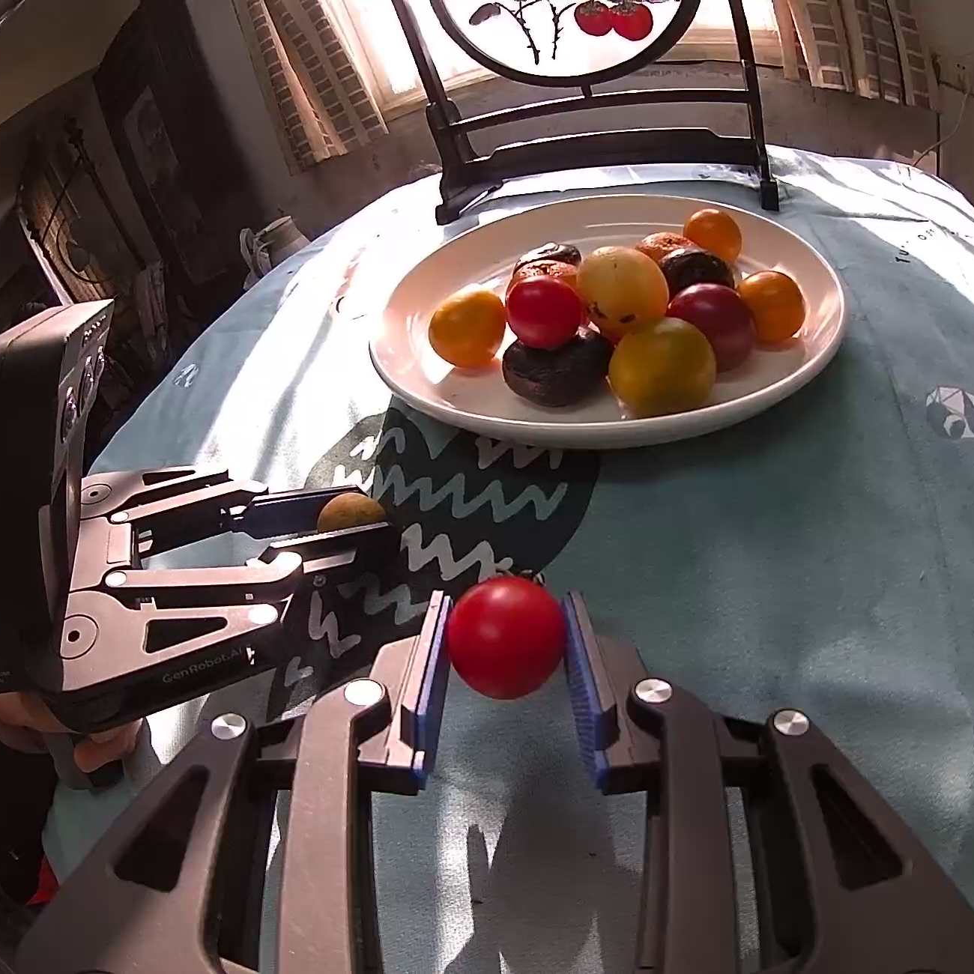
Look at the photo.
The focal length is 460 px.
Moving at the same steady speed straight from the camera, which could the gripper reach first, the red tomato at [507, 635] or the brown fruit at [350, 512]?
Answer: the red tomato
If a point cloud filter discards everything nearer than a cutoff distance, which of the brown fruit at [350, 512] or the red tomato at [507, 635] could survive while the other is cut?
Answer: the brown fruit
